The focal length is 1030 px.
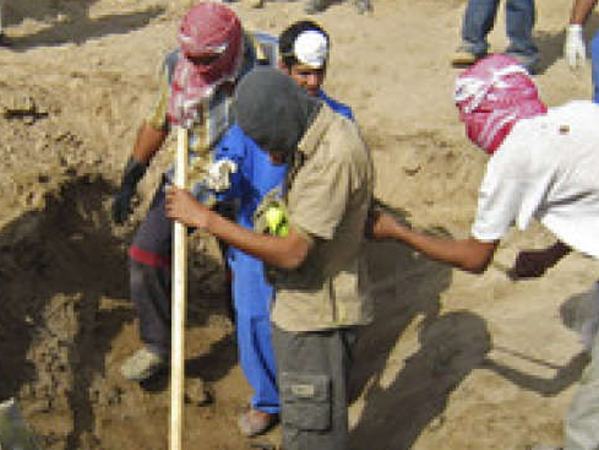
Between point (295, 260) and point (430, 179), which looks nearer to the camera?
point (295, 260)

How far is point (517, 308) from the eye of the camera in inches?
183

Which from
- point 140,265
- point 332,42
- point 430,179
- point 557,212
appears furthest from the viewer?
point 332,42

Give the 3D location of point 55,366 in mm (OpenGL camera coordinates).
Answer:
(-1084, -630, -4522)

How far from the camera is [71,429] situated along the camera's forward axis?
14.4 feet

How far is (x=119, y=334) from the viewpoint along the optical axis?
5.00 metres

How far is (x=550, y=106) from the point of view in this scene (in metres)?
6.26

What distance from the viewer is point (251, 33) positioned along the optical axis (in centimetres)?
434

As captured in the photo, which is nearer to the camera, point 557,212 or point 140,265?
point 557,212

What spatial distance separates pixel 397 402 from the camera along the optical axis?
4464 mm

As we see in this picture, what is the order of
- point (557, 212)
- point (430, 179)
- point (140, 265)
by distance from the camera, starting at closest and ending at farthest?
point (557, 212), point (140, 265), point (430, 179)

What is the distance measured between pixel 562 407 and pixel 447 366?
22.3 inches

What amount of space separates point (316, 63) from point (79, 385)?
5.92ft

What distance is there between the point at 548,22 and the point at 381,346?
3525 millimetres

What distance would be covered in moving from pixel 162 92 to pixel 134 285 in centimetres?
89

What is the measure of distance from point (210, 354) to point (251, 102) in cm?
233

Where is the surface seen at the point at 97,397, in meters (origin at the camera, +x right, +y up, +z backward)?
(-0.91, -0.79, -4.62)

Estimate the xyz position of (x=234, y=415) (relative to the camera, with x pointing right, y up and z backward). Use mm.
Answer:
(-299, -872, -4755)

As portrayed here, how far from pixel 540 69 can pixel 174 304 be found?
390cm

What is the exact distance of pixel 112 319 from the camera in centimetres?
505

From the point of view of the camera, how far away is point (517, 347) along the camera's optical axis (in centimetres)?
437

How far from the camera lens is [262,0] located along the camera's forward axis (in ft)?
26.0

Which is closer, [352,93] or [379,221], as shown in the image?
[379,221]
